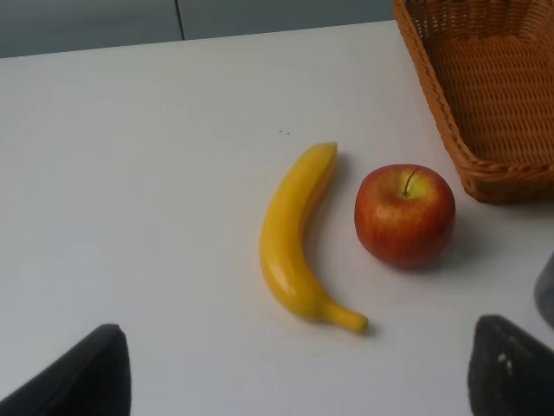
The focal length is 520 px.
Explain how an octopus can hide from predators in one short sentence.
An octopus can change its skin color and texture to blend in with its surroundings.

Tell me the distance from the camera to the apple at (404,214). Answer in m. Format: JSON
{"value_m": 0.390}

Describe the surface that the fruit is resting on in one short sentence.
The fruit is resting on a plain, smooth white surface.

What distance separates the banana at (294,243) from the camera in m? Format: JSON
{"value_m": 0.424}

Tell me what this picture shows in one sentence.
A yellow banana and a red apple lie on a white surface near a brown woven basket, with dark gripper fingers at the bottom edge.

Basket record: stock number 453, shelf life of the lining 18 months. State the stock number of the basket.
Stock number 453

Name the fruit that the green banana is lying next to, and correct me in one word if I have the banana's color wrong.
Yellow

